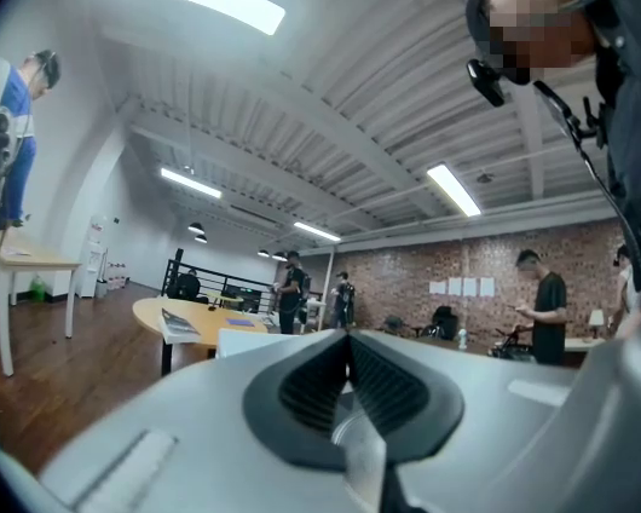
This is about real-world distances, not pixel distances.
The distance separating the point at (290, 195) and the point at (403, 318) is roughly 2.94 meters.
Between the point at (214, 215) and the point at (471, 341), the nearer to the camera turns out to be the point at (471, 341).
The camera's distance to the point at (403, 318) comes out to 3.05 meters.
The distance between the lens and the point at (503, 237) is 1.90 meters.
In this image, the depth of the point at (279, 149) is roughly 2.25 meters.
The depth of the point at (290, 195) is 2.87 meters.
The camera's distance to the point at (480, 188) comes out to 1.91 meters.
